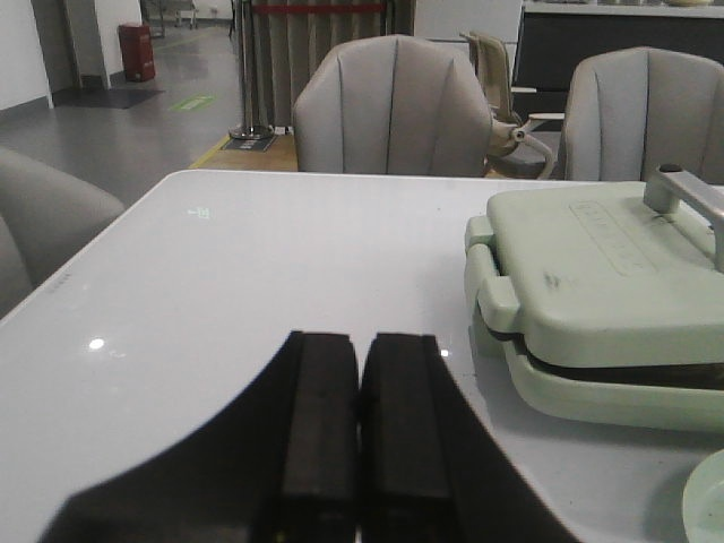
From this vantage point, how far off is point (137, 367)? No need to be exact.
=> About 46 centimetres from the camera.
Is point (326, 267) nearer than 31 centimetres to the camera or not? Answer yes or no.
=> no
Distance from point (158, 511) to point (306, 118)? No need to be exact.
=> It's about 138 centimetres.
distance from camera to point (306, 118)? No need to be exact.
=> Maybe 139 centimetres.
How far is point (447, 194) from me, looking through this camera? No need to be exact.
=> Around 86 centimetres.
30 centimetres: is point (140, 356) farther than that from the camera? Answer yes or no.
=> yes
